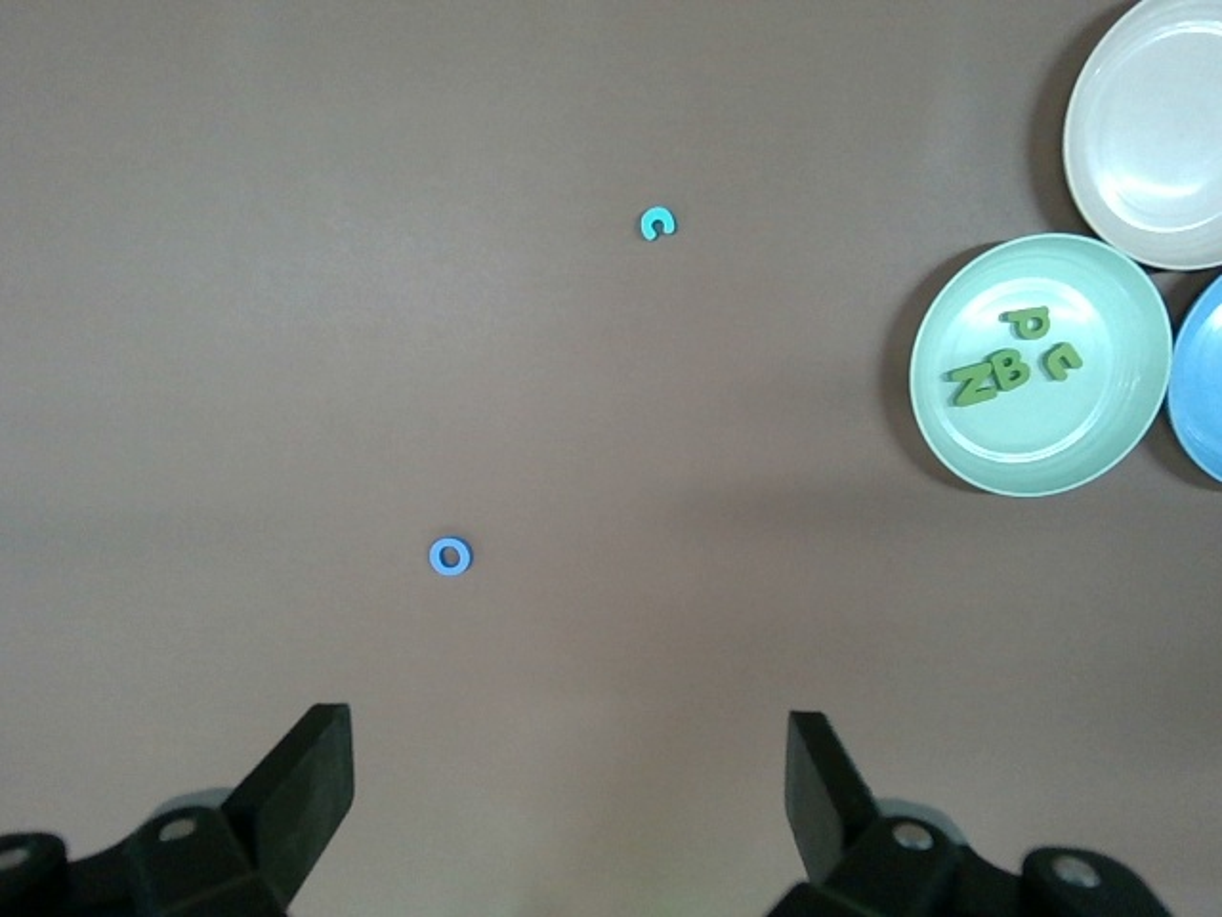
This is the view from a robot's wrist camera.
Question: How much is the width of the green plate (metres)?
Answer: 0.197 m

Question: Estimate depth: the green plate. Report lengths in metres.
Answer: 0.573 m

